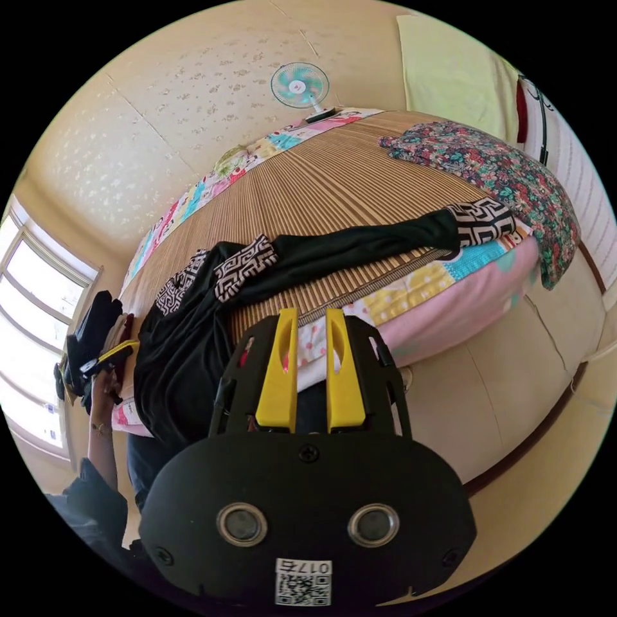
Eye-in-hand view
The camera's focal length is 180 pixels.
The spot at x=299, y=164 lies at roughly 52.9 cm from the camera.
Of the spot at x=165, y=254 and the spot at x=254, y=288, the one farther from the camera is the spot at x=165, y=254.
The spot at x=165, y=254 lies at a distance from the spot at x=254, y=288 of about 79.4 cm.
From the lens, the spot at x=384, y=261 is about 24.9 cm away.
